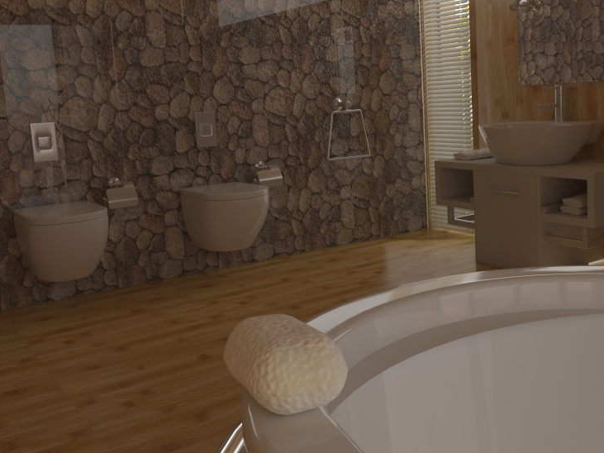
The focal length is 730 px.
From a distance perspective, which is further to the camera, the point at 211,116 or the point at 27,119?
the point at 211,116

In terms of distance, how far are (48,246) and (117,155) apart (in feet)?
2.46

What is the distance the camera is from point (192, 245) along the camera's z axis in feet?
14.1

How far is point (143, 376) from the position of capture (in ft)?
9.16

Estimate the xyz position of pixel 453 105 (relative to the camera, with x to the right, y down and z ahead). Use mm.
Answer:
(1010, -809, 4821)

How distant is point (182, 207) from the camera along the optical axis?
421 cm

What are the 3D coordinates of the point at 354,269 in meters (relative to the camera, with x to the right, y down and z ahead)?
(0.30, 0.24, 4.19)

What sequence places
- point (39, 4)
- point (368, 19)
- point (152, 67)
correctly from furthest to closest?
1. point (368, 19)
2. point (152, 67)
3. point (39, 4)

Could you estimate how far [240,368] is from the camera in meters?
0.76

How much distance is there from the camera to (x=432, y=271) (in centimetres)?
401

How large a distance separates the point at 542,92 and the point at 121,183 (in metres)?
2.42

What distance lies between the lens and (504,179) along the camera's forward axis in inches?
151

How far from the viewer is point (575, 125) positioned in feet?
11.9

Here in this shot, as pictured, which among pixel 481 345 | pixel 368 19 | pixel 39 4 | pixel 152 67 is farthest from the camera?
pixel 368 19

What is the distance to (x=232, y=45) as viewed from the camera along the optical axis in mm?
4258

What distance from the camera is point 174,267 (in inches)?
168

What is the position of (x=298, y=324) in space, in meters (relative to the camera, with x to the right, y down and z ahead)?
(0.00, 0.11, 0.80)

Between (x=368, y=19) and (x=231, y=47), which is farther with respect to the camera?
(x=368, y=19)

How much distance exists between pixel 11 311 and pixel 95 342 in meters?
0.83

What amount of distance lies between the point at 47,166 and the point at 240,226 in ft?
3.38

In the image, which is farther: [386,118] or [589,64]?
[386,118]

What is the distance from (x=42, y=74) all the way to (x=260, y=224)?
135 centimetres

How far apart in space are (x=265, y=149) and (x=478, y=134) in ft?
4.53
